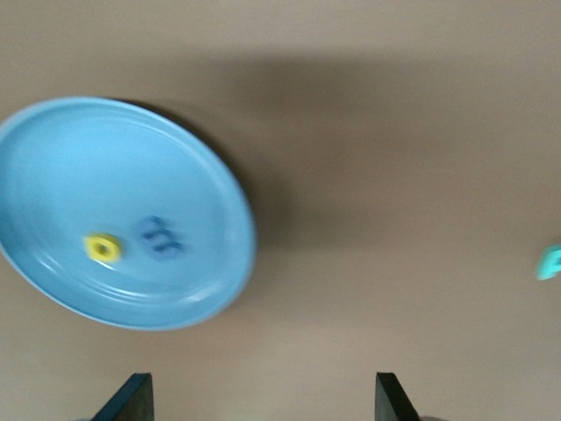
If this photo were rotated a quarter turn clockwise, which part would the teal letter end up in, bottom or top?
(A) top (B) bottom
B
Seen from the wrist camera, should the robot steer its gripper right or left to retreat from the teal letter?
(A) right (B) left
B
